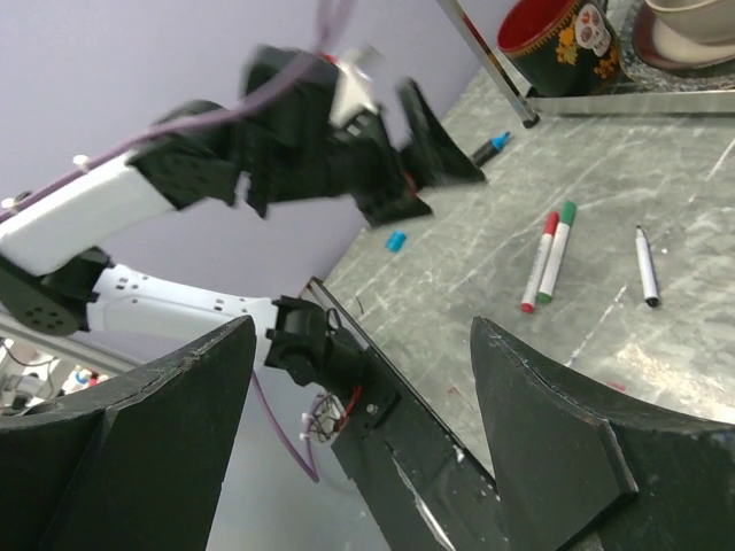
Which half of the picture would contain the green-ended pen near (570, 209), right or left, after a flip that keeps the left and right edges where they are? Answer: Right.
Taking max over x of the image's centre point and the slim white pen near (651, 299), which would be picked, the centre or the object? Answer: The object.
